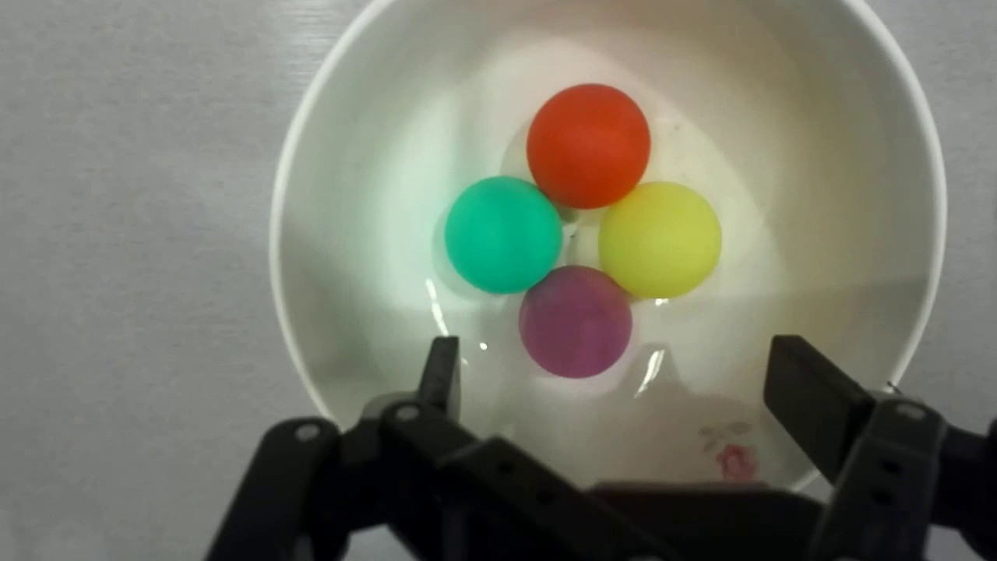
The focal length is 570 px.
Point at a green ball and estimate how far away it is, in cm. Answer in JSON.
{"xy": [503, 220], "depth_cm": 17.6}
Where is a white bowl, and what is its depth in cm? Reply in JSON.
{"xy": [773, 86], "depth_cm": 16.5}
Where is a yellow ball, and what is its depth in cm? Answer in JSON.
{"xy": [659, 232], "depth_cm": 18.1}
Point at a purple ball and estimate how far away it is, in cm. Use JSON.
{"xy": [576, 318], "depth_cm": 18.8}
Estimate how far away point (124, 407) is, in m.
0.248
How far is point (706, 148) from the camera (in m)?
0.196
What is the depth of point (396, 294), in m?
0.200
